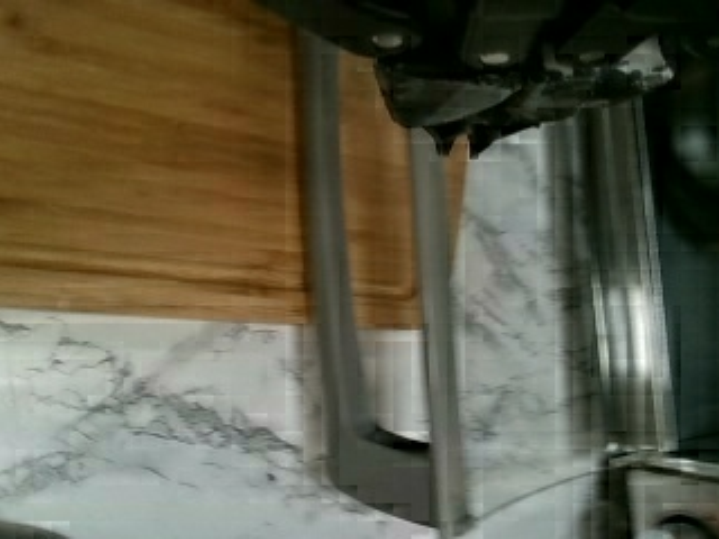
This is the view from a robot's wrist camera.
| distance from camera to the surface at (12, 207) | 25.7 cm |
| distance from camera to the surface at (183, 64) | 29.5 cm |
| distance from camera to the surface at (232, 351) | 31.3 cm |
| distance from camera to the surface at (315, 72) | 32.3 cm |
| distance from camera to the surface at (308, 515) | 32.3 cm |
